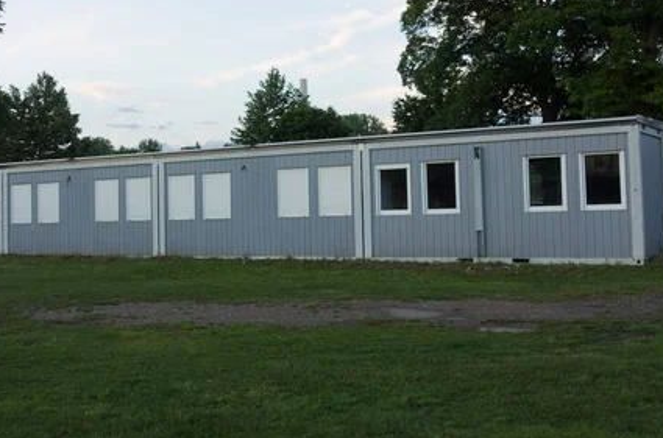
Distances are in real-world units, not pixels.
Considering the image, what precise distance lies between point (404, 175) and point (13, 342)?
12362 mm

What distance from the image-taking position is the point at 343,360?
7503 millimetres

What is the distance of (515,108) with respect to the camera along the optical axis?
37850 mm

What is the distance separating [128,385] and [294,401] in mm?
1503

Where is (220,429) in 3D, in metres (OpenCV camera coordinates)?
(-0.73, 1.39, 5.32)

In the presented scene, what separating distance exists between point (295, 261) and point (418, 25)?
60.8ft

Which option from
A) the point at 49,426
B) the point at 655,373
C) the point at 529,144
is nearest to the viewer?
the point at 49,426

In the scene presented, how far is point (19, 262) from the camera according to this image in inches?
909

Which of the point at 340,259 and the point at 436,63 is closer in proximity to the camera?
the point at 340,259

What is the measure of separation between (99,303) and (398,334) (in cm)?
580

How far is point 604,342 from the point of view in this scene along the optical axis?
839 centimetres

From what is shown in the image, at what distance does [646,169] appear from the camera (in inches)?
697

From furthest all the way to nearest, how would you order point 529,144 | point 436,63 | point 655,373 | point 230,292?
point 436,63
point 529,144
point 230,292
point 655,373

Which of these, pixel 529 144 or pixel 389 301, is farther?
pixel 529 144

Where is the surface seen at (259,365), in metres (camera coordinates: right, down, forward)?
(-0.65, 1.33, 7.31)

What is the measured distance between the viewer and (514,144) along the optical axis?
1839cm

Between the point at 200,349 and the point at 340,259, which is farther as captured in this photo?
the point at 340,259

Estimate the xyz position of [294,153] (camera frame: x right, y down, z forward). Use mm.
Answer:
(-985, -1718, 21060)

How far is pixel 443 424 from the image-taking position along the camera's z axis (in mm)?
5383

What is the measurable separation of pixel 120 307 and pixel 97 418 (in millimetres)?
6773

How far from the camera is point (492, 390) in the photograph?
6226 mm

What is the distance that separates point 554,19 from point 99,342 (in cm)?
2481

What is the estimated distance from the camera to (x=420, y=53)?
36345mm
